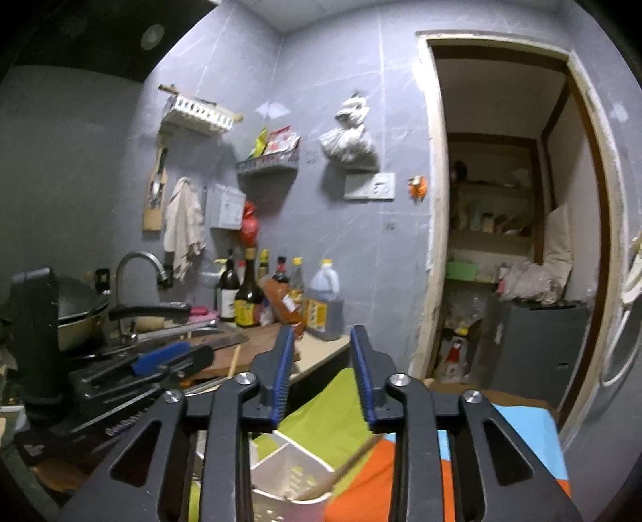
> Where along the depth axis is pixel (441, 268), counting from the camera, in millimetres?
697
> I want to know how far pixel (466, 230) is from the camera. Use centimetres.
167.8
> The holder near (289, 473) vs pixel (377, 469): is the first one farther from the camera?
no
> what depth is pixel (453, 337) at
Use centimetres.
160.2
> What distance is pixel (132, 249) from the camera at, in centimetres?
62.2
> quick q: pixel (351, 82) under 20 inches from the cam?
no
